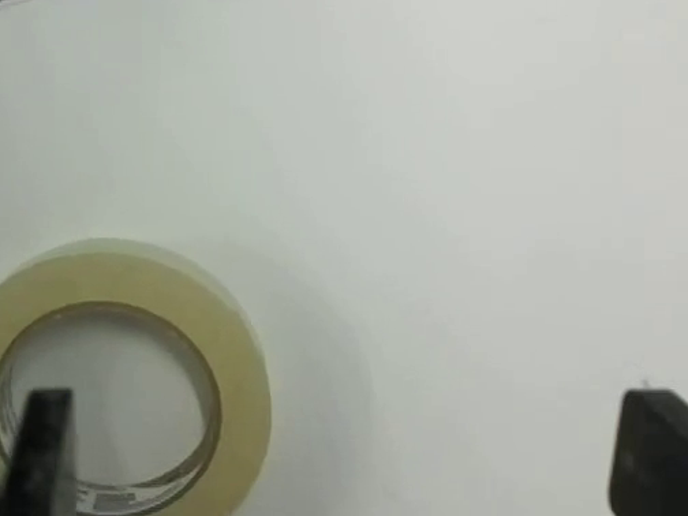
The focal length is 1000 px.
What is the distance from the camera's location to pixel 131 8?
33.1 cm

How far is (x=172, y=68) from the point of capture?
33.8 cm

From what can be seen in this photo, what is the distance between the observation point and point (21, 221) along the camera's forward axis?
34.4 centimetres

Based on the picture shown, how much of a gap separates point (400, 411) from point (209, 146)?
120mm

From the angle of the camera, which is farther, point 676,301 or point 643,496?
point 676,301

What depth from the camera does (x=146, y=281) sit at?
1.093 feet

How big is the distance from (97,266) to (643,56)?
192mm

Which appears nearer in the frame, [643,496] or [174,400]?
[643,496]

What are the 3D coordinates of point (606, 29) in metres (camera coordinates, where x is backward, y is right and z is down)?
(-0.353, 0.083, -0.074)

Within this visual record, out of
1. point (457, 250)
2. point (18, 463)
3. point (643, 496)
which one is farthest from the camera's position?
point (457, 250)

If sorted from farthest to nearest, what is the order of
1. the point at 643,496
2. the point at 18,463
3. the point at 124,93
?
the point at 124,93 > the point at 643,496 > the point at 18,463

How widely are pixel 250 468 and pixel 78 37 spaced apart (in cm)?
16.1

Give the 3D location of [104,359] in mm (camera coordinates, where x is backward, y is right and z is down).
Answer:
(-359, -88, 37)

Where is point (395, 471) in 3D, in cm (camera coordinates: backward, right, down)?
(-38.1, 1.8, 8.0)

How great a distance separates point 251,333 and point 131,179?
0.069 m

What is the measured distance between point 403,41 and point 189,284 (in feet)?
0.352

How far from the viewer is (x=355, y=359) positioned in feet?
1.212

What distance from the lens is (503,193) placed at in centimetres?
36.2

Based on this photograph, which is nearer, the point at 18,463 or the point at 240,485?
the point at 18,463

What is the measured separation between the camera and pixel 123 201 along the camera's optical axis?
347mm

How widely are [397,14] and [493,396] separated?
0.140 metres

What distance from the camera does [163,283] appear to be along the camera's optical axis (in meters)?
0.334

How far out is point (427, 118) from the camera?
1.156ft
